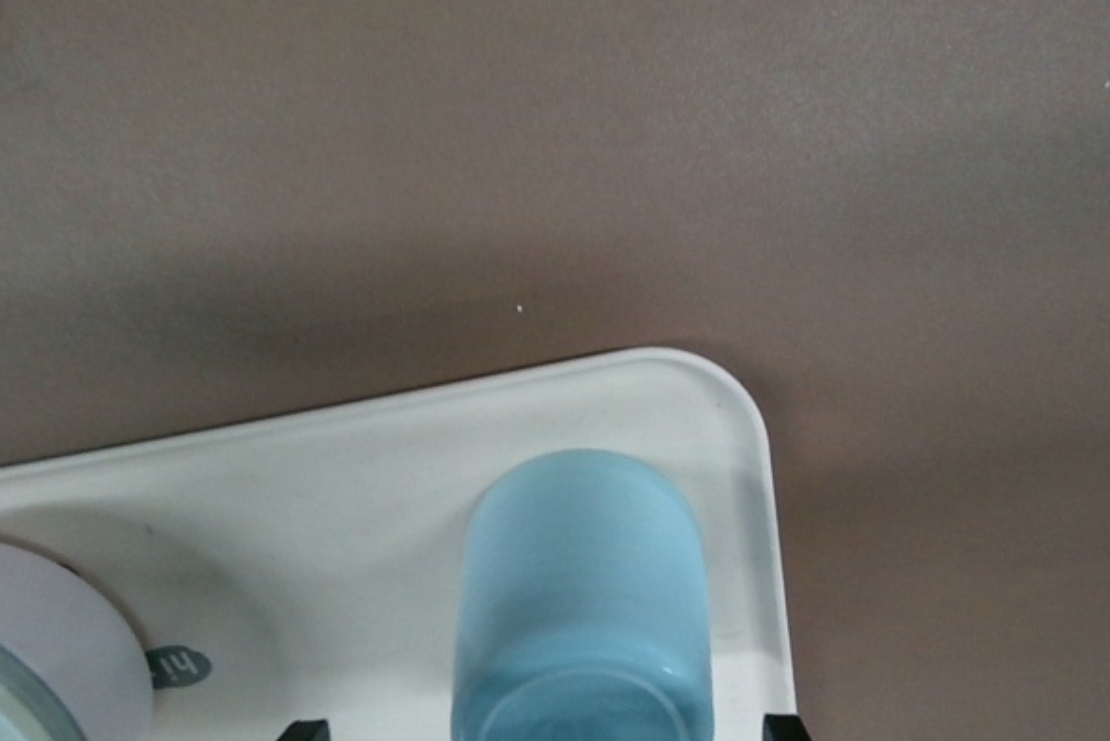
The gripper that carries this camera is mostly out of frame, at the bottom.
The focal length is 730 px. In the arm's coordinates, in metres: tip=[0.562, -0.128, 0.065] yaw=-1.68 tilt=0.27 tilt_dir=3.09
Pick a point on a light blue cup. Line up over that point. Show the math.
Light blue cup: pixel (587, 644)
Going straight down, the gripper lands at: (550, 731)
Offset right in the image: about 0.009 m
Offset up in the image: about 0.027 m
Image right, in the arm's axes = (cos(yaw), sin(yaw)) = (cos(-1.68), sin(-1.68)) = (-0.109, -0.994)
Image up, in the arm's axes = (-sin(yaw), cos(yaw)) = (0.994, -0.109)
Move = offset right * image right + offset up * image up = 0.009 * (-0.109, -0.994) + 0.027 * (0.994, -0.109) = (0.026, -0.012) m
Target = tip + move = (0.562, -0.128) + (0.026, -0.012) = (0.588, -0.140) m
Length of the move = sqrt(0.026^2 + (-0.012)^2) = 0.029 m
Lined up before the move (within 0.02 m)? 0.029 >= 0.02, so no
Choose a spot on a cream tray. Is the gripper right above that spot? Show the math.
Cream tray: pixel (364, 503)
Going straight down, the gripper lands at: (550, 731)
Offset right in the image: about -0.059 m
Offset up in the image: about 0.025 m
Image right, in the arm's axes = (cos(yaw), sin(yaw)) = (cos(-1.68), sin(-1.68)) = (-0.109, -0.994)
Image up, in the arm's axes = (-sin(yaw), cos(yaw)) = (0.994, -0.109)
Move = offset right * image right + offset up * image up = -0.059 * (-0.109, -0.994) + 0.025 * (0.994, -0.109) = (0.031, 0.056) m
Target = tip + move = (0.562, -0.128) + (0.031, 0.056) = (0.593, -0.072) m
Length of the move = sqrt(0.031^2 + 0.056^2) = 0.064 m
Lined up (within 0.02 m)? 0.064 >= 0.02, so no
